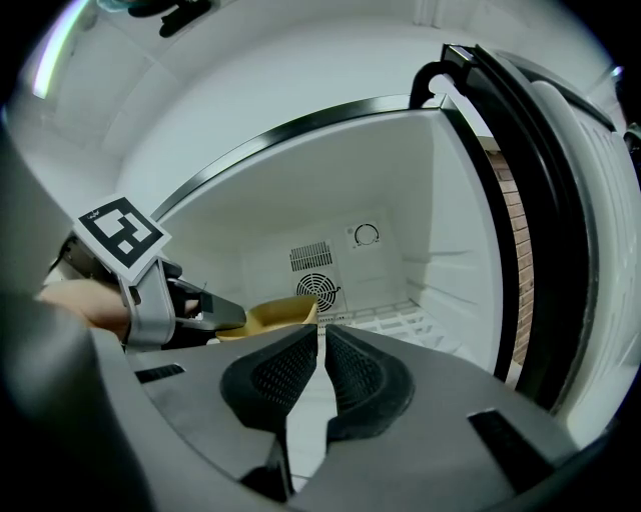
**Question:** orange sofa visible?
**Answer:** No.

**Question:** Where in the image can you see a vent grille?
**Answer:** x=310, y=255

**Question:** Give the depth of the point at x=228, y=206 relative to the camera. Tell me briefly.
**Answer:** Looks like 15.8 cm.

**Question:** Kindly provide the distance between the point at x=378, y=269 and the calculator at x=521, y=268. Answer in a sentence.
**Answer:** I don't see any calculator in this image.

